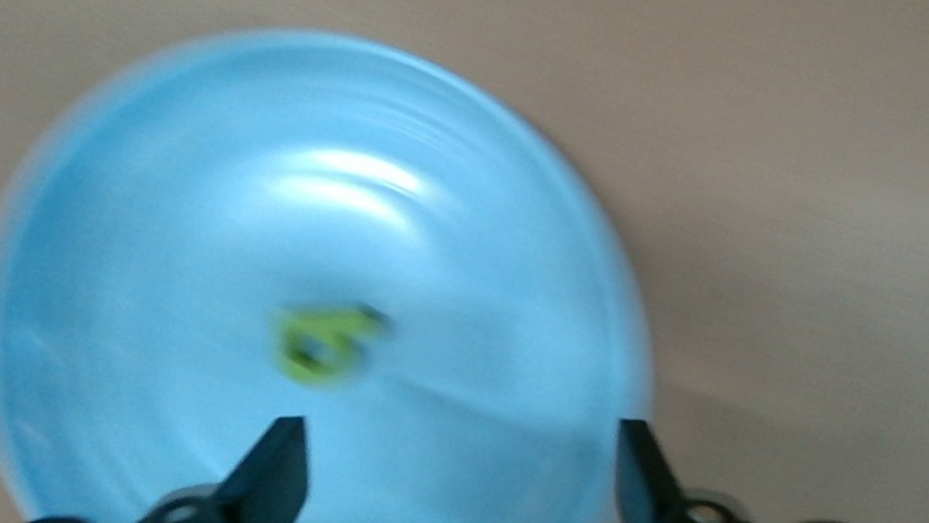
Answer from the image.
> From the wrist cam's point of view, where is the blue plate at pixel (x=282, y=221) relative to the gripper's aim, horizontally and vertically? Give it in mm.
left by 59 millimetres, up by 62 millimetres
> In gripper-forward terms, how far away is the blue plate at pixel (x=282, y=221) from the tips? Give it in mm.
35 millimetres
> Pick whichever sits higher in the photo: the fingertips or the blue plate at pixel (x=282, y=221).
the blue plate at pixel (x=282, y=221)
